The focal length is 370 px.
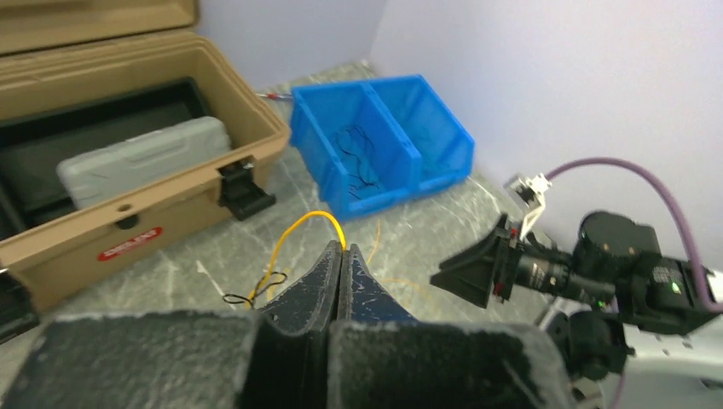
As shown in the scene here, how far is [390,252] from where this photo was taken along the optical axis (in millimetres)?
653

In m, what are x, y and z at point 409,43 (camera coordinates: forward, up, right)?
(0.868, 0.388, 0.116)

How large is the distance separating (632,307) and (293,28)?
2.337 feet

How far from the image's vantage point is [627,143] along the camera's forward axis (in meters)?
0.651

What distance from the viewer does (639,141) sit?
0.636 meters

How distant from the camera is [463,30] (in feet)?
2.504

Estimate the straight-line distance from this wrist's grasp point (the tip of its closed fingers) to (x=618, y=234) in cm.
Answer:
34.6

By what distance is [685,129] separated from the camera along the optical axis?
585mm

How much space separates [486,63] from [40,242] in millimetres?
776

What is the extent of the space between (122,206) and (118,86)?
0.231 meters

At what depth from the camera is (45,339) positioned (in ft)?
0.109

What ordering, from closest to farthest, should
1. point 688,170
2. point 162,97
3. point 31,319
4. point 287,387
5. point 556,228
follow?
point 287,387
point 31,319
point 162,97
point 688,170
point 556,228

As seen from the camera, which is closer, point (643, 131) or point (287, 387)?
point (287, 387)

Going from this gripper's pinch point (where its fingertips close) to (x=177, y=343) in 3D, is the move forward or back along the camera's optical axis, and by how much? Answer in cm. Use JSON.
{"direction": "back", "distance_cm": 11.7}

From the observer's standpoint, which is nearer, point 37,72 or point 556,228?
point 37,72

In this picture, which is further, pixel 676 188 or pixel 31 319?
pixel 676 188

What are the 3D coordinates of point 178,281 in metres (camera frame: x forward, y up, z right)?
(0.518, -0.106, -0.258)

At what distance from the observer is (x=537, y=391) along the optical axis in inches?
1.19

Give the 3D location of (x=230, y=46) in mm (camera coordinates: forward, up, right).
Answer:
(660, 290, -235)

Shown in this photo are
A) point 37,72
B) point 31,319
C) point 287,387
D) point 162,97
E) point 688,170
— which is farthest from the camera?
point 688,170

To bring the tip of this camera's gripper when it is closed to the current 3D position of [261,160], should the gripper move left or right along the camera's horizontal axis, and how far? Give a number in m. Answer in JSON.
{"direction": "left", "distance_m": 0.120}

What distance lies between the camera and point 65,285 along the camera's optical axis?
0.437 m

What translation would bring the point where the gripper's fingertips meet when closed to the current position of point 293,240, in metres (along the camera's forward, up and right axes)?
(0.459, -0.038, -0.104)

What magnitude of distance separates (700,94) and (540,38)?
258 mm

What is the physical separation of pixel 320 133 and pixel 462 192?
13.93 inches

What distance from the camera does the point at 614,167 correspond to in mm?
684

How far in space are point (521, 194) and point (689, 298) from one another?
0.188 m
